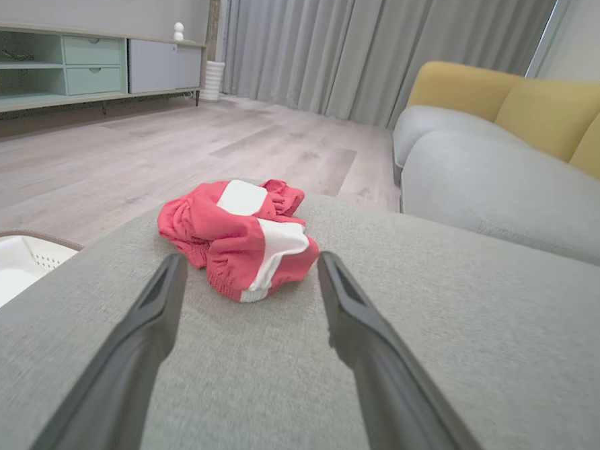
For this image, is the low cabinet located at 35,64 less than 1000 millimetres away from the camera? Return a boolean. false
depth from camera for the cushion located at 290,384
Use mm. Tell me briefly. It's roughly 198 millimetres from the lens.
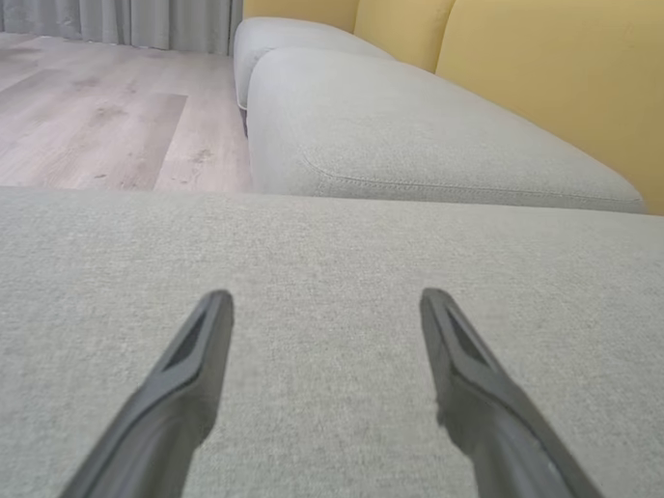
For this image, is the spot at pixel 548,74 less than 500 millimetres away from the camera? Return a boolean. false
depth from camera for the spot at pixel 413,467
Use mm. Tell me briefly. It's roughly 179 millimetres from the lens.
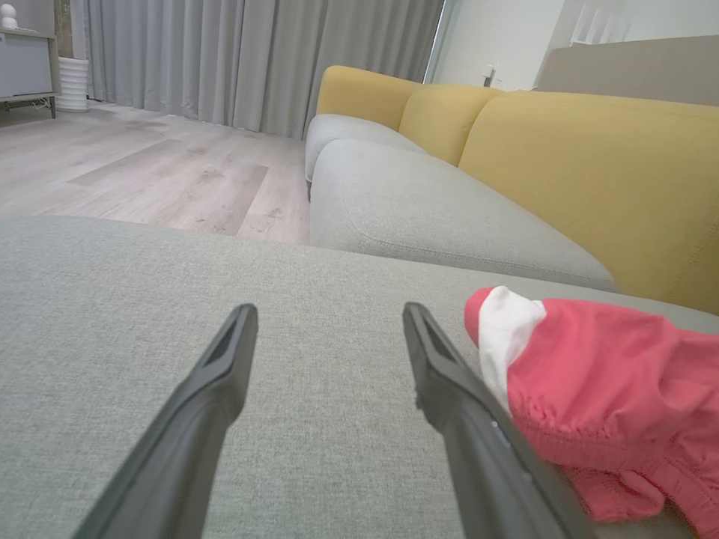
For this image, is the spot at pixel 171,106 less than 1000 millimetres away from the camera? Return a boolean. false
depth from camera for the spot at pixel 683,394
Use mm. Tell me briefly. It's roughly 190 millimetres from the lens.
